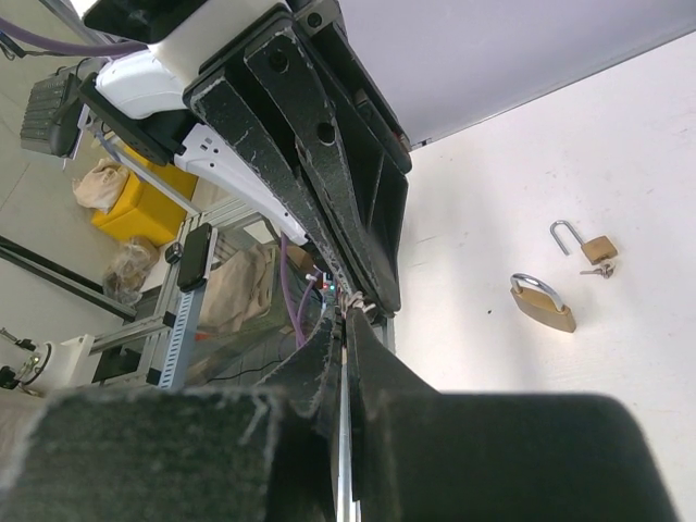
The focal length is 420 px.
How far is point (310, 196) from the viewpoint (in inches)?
7.36

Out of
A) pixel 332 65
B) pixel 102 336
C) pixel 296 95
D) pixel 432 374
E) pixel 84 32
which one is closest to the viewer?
pixel 296 95

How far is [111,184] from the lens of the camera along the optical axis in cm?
249.4

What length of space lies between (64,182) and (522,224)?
9.137 ft

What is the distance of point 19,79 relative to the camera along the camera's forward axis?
2.400 m

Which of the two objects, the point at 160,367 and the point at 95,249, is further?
the point at 95,249

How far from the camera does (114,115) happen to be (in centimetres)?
44.6

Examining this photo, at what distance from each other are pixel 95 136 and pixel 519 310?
2.242m

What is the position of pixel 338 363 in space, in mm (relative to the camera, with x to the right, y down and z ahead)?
(-2, 22, 93)

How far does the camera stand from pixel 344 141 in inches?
7.74

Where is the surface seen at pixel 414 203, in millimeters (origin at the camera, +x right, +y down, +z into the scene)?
(108, -99, 700)

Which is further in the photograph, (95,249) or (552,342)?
(95,249)

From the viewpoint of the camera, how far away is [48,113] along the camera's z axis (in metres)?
0.760

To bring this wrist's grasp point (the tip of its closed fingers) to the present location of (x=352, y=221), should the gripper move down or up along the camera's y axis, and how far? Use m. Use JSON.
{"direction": "up", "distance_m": 0.036}

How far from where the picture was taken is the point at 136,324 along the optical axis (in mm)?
933

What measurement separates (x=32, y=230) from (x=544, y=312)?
270.9cm

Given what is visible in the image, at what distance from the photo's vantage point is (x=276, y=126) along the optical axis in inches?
7.27

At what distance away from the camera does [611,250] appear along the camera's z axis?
1.584ft

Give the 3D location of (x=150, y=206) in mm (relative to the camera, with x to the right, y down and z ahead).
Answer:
(-1199, -348, 2536)

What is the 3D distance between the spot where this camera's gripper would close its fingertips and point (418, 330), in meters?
0.443

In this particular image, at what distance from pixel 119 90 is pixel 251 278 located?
2.390 ft

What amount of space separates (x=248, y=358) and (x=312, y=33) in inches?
37.02

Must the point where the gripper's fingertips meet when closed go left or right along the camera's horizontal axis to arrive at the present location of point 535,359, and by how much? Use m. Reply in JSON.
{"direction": "right", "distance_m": 0.213}

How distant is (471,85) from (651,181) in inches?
14.08

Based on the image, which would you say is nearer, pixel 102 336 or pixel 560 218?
pixel 560 218

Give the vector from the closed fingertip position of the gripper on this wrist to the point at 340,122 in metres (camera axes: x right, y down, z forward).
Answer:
(-0.002, -0.082, 0.041)

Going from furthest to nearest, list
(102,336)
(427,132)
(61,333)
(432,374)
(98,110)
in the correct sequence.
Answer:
1. (61,333)
2. (102,336)
3. (427,132)
4. (432,374)
5. (98,110)
